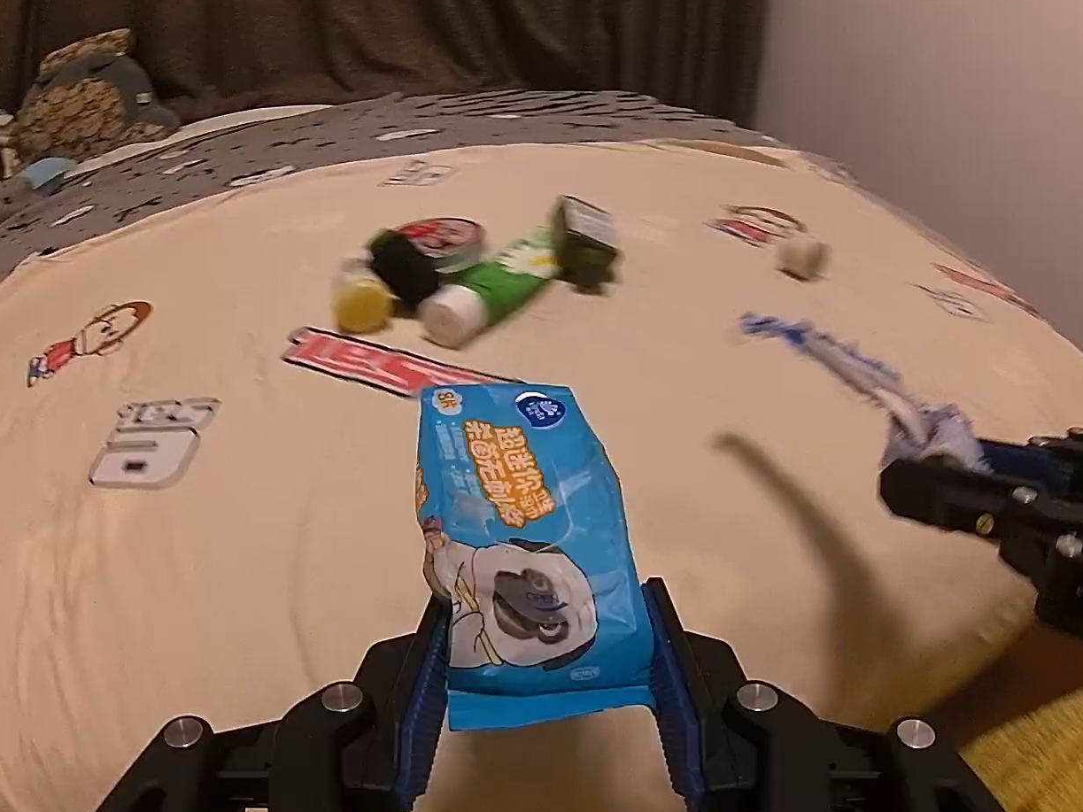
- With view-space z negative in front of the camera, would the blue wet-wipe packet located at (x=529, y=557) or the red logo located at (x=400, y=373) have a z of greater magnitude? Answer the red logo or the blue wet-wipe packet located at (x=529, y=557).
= the red logo
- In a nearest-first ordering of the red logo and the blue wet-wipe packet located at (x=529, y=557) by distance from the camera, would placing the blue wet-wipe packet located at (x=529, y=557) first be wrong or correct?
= correct
